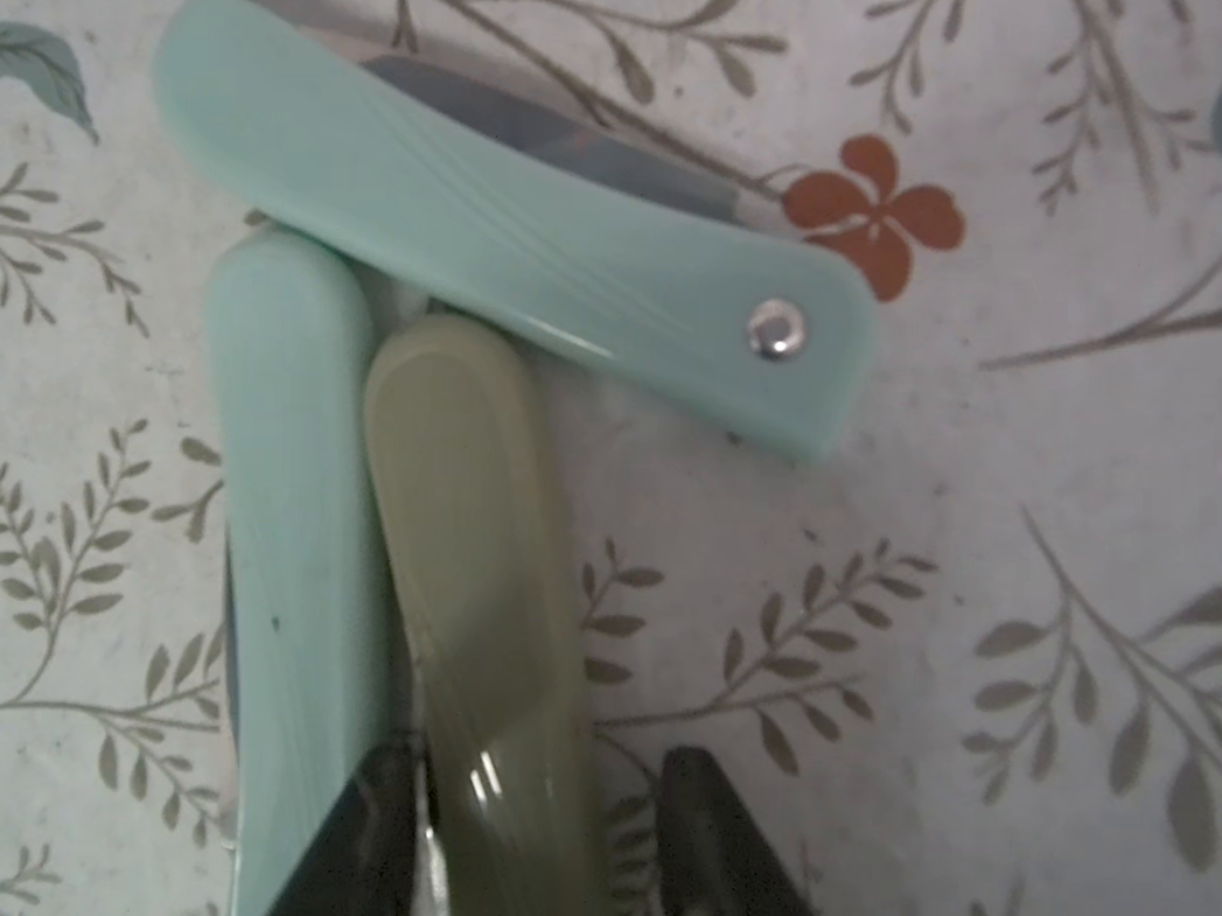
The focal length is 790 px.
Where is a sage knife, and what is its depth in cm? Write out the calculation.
Location: (467, 516)
Edges: (414, 708), (587, 683)
Apparent size = √((587 − 414)² + (708 − 683)²) = 175 px
True size ≈ 2.2 cm
Distance from the camera = focal length × true size / apparent size = 790 × 2.2 / 175 = 9.9 cm
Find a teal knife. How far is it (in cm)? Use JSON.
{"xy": [292, 455], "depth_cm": 10.5}
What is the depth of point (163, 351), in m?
0.12
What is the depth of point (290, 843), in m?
0.11
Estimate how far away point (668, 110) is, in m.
0.10
